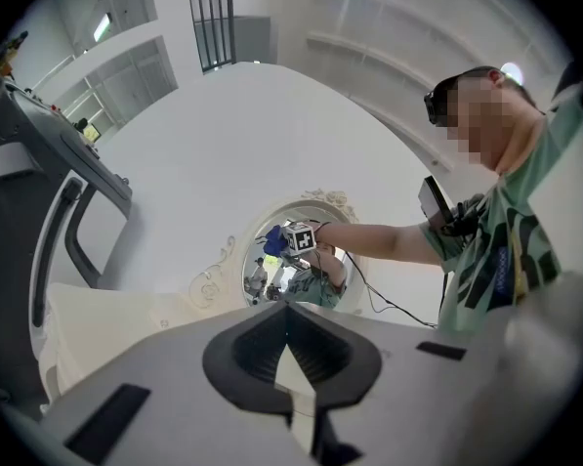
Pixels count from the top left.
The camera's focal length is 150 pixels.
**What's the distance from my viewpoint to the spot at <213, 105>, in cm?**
86.5 centimeters

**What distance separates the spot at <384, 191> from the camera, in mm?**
777 millimeters

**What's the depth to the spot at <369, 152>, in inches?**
34.7 inches

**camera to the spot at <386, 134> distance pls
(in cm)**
105.3 centimeters

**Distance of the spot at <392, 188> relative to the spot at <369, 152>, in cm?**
29.8 centimeters

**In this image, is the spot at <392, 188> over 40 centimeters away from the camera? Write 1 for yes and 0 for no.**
1

